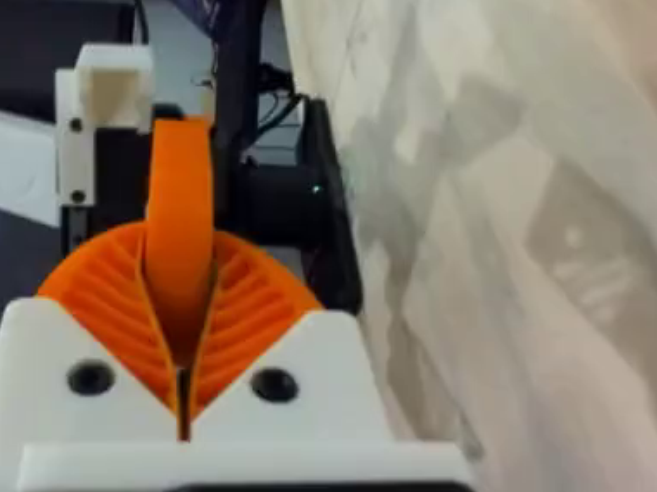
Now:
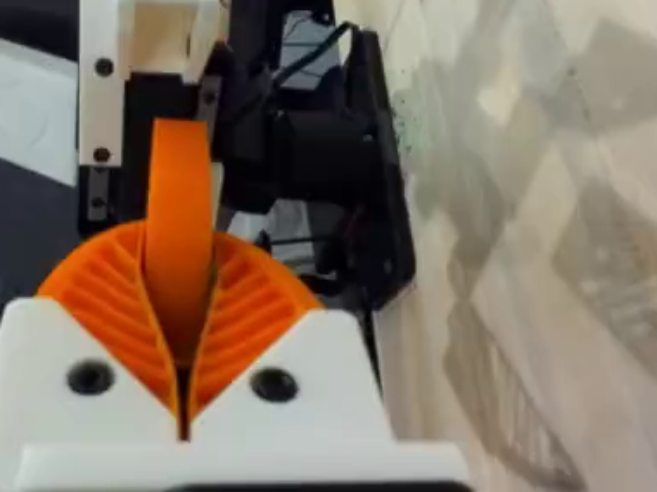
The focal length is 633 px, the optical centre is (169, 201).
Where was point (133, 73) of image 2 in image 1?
[100, 128]
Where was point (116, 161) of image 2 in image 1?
[90, 201]
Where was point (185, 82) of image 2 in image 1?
[140, 132]
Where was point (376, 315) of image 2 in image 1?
hidden
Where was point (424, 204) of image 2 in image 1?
[366, 239]
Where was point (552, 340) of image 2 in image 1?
[453, 333]
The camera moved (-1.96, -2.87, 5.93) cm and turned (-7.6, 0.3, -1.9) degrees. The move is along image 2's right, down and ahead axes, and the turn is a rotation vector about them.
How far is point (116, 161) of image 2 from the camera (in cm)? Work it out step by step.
In image 1: (90, 201)
Lens distortion: small
Corrected for the turn = (90, 201) rotated by (7.6, -0.3, 1.9) degrees = (87, 114)
Shift in y = 114 - 161 = -47 px
Pixels from centre = 114 - 201 = -87 px
Depth = (focal length × move down - pixels from centre × move ahead) / shift = (633 × (-2.87) - (-87) × 5.93) / (-47) = (-1816.71 - (-515.91)) / (-47) = -1300.8 / (-47) = 27.7 cm
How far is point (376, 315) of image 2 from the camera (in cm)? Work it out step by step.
In image 1: hidden, so can't triangulate
Estimated depth ≈ 43.0 cm
